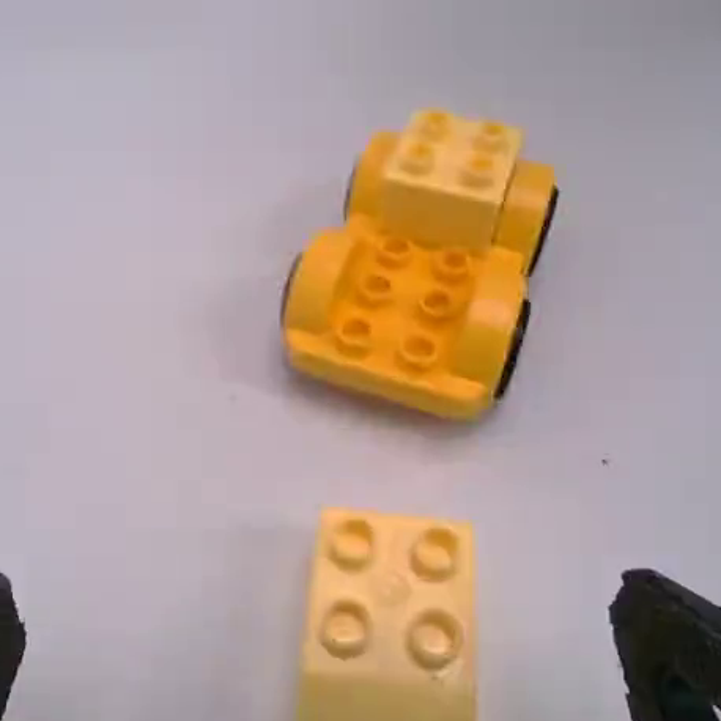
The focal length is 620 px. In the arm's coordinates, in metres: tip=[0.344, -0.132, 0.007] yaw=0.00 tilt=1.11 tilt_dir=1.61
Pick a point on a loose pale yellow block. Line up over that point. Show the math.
Loose pale yellow block: pixel (389, 693)
Going straight down, the gripper lands at: (329, 643)
Offset right in the picture ≈ 0.011 m
Offset up in the picture ≈ -0.008 m
Picture right, in the arm's axes = (cos(yaw), sin(yaw)) = (cos(0.00), sin(0.00)) = (1.000, 0.000)
Picture up, in the arm's axes = (-sin(yaw), cos(yaw)) = (0.000, 1.000)
Move = offset right × picture right + offset up × picture up = 0.011 × (1.000, 0.000) + (-0.008) × (0.000, 1.000) = (0.011, -0.008) m
Goal = tip + move = (0.344, -0.132) + (0.011, -0.008) = (0.355, -0.140) m
Distance to move = √(0.011² + (-0.008)²) = 0.014 m
Already lined up (within 0.02 m)? 0.014 < 0.02, so yes
